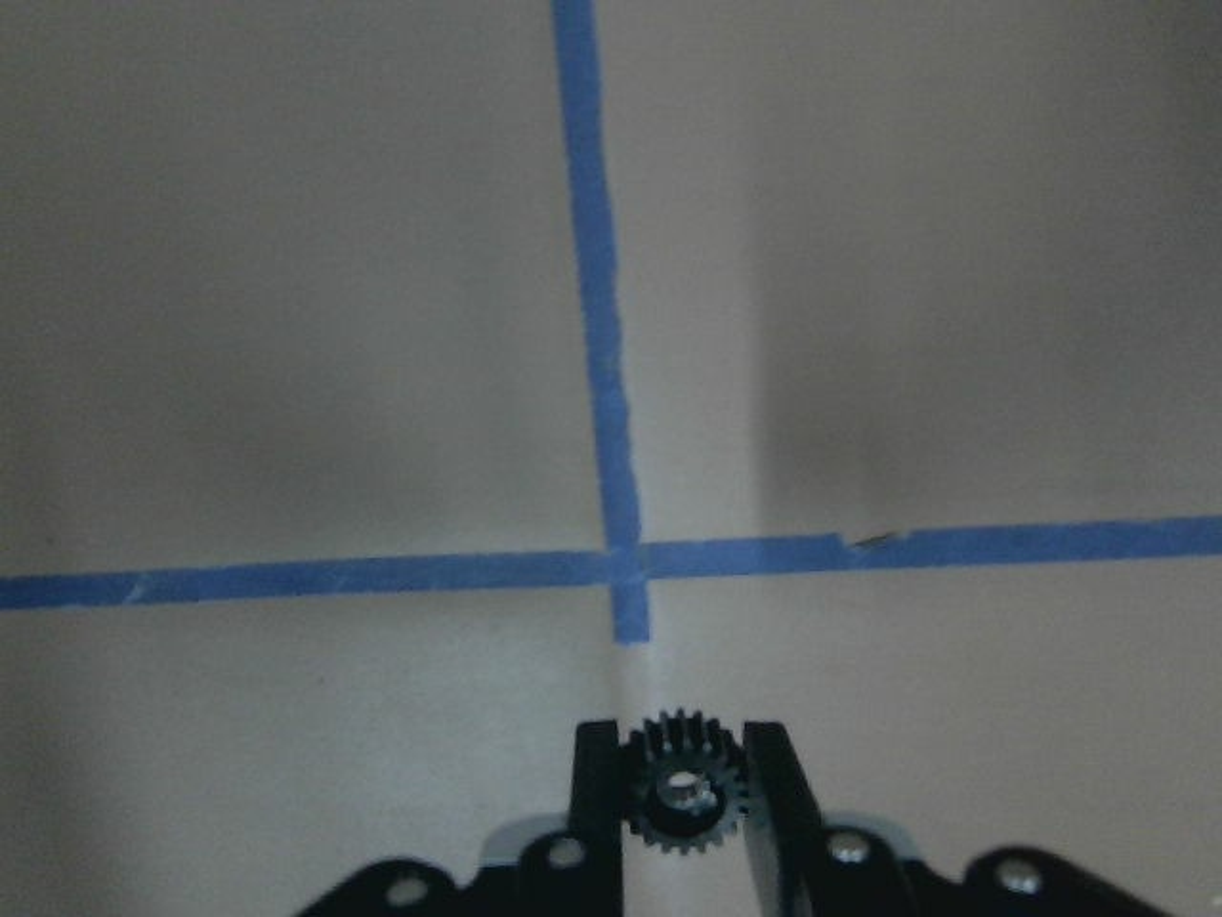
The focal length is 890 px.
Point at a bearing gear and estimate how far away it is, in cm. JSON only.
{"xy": [684, 763], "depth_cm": 14.3}
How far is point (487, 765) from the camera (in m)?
0.247
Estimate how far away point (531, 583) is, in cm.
23.4
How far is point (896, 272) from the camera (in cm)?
20.8
